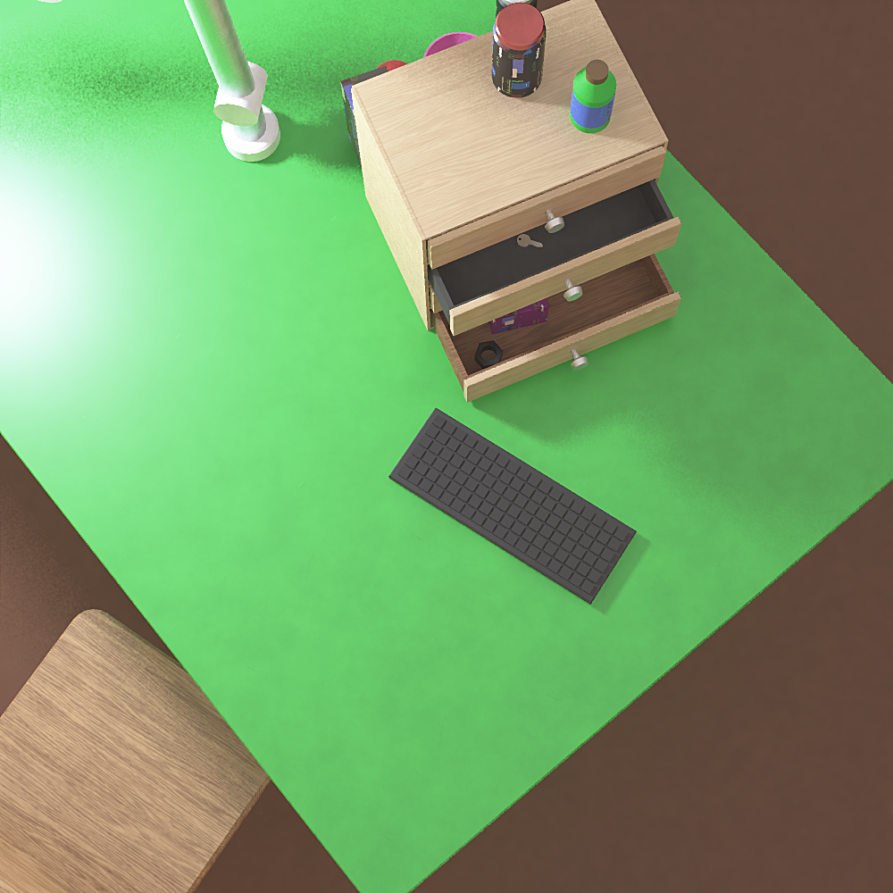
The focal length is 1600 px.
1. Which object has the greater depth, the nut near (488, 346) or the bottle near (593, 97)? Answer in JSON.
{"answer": "nut"}
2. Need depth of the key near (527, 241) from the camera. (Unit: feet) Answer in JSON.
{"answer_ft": 7.7}
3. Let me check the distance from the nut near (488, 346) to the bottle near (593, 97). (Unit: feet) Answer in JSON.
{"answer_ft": 1.6}
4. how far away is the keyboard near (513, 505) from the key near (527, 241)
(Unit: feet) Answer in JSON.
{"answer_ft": 1.3}
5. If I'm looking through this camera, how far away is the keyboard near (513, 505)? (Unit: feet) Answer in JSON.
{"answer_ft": 7.9}
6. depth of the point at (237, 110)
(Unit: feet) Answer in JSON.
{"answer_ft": 8.0}
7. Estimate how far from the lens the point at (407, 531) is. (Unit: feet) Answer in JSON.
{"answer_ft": 7.9}
